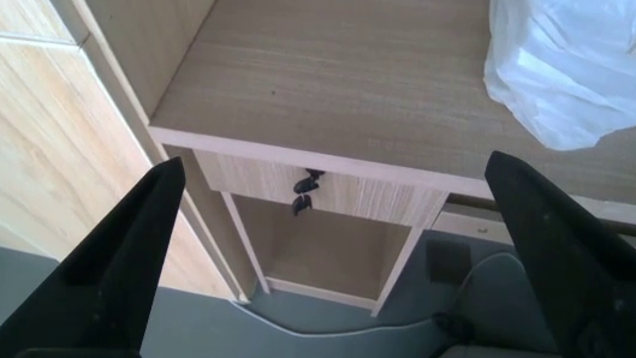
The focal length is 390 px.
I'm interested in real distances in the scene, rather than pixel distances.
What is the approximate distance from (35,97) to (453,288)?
0.92 metres

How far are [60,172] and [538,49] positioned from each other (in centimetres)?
52.7

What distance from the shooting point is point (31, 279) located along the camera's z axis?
0.99 meters

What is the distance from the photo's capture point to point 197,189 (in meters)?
0.51

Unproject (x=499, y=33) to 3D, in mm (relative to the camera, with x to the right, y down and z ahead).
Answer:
(170, -137, 380)

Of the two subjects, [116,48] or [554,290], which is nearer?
[554,290]

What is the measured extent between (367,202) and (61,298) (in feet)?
1.28

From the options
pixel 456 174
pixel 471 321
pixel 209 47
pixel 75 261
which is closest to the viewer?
pixel 75 261

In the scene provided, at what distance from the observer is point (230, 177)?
0.46 meters

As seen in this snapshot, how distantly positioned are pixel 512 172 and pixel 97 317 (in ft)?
0.37

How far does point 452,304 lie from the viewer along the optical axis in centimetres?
94.9

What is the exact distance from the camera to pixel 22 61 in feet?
1.01

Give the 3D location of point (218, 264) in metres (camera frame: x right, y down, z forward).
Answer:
(-0.178, 0.153, 0.684)

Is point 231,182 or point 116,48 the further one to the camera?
point 231,182

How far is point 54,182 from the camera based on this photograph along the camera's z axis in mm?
498

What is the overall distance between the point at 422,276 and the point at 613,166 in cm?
66.8

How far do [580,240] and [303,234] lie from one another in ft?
2.76

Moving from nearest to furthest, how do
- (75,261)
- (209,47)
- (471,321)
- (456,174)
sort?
1. (75,261)
2. (456,174)
3. (209,47)
4. (471,321)

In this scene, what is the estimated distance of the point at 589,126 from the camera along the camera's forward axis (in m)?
0.35

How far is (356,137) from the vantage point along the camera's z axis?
1.229 feet

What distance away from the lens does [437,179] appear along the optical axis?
364mm

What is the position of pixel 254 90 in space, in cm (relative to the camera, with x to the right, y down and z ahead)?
(-6.7, -9.1, 40.4)

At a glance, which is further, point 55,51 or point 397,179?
point 397,179
